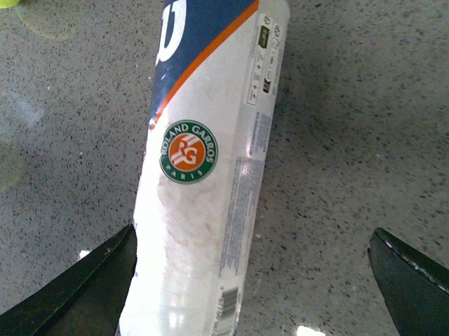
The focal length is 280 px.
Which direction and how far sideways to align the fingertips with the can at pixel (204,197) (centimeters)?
It comes to 1.8 cm to the left.
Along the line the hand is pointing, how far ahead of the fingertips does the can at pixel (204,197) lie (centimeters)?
3.4 cm forward.
